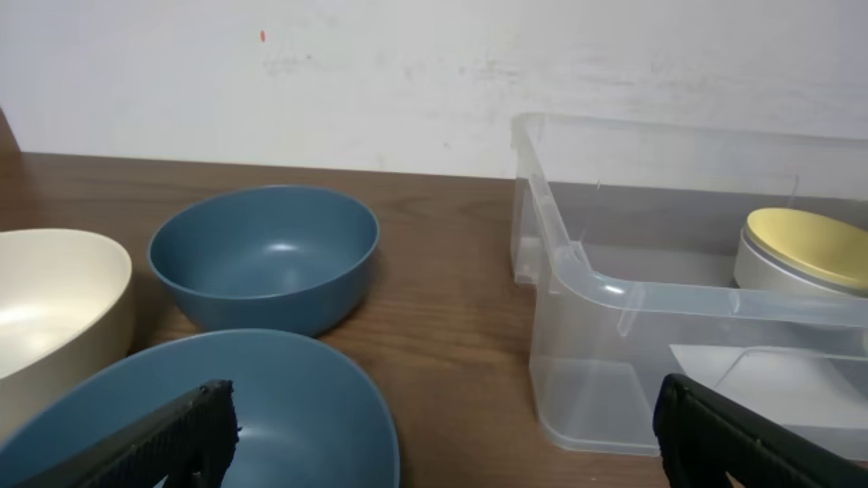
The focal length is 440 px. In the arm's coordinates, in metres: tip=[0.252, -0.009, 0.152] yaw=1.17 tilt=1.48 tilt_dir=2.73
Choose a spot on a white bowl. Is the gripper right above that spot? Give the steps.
White bowl: pixel (64, 266)
Going straight down, the gripper lands: below the picture
Offset right in the picture ≈ -0.274 m
Offset up in the picture ≈ 0.211 m
Picture right, in the arm's axes = (cos(yaw), sin(yaw)) = (cos(1.17), sin(1.17)) = (0.390, 0.921)
Picture up, in the arm's axes = (-sin(yaw), cos(yaw)) = (-0.921, 0.390)
Move = offset right × picture right + offset up × picture up = -0.274 × (0.390, 0.921) + 0.211 × (-0.921, 0.390) = (-0.301, -0.170) m
Goal = tip + move = (0.252, -0.009) + (-0.301, -0.170) = (-0.049, -0.179) m
Distance to move = √((-0.301)² + (-0.170)²) = 0.346 m
Lined up (within 0.02 m)? 0.346 ≥ 0.02, so no
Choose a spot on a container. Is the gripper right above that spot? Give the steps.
Container: pixel (640, 194)
Going straight down, the gripper lands: below the picture
Offset right in the picture ≈ 0.213 m
Offset up in the picture ≈ 0.340 m
Picture right, in the arm's axes = (cos(yaw), sin(yaw)) = (cos(1.17), sin(1.17)) = (0.390, 0.921)
Picture up, in the arm's axes = (-sin(yaw), cos(yaw)) = (-0.921, 0.390)
Move = offset right × picture right + offset up × picture up = 0.213 × (0.390, 0.921) + 0.340 × (-0.921, 0.390) = (-0.230, 0.329) m
Goal = tip + move = (0.252, -0.009) + (-0.230, 0.329) = (0.022, 0.320) m
Distance to move = √((-0.230)² + 0.329²) = 0.401 m
Lined up (within 0.02 m)? 0.401 ≥ 0.02, so no
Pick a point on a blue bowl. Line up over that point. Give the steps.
Blue bowl: pixel (261, 255)
Going straight down, the gripper lands: below the picture
Offset right in the picture ≈ -0.148 m
Offset up in the picture ≈ 0.273 m
Picture right, in the arm's axes = (cos(yaw), sin(yaw)) = (cos(1.17), sin(1.17)) = (0.390, 0.921)
Picture up, in the arm's axes = (-sin(yaw), cos(yaw)) = (-0.921, 0.390)
Move = offset right × picture right + offset up × picture up = -0.148 × (0.390, 0.921) + 0.273 × (-0.921, 0.390) = (-0.309, -0.030) m
Goal = tip + move = (0.252, -0.009) + (-0.309, -0.030) = (-0.057, -0.039) m
Distance to move = √((-0.309)² + (-0.030)²) = 0.310 m
Already lined up (within 0.02 m)? 0.310 ≥ 0.02, so no
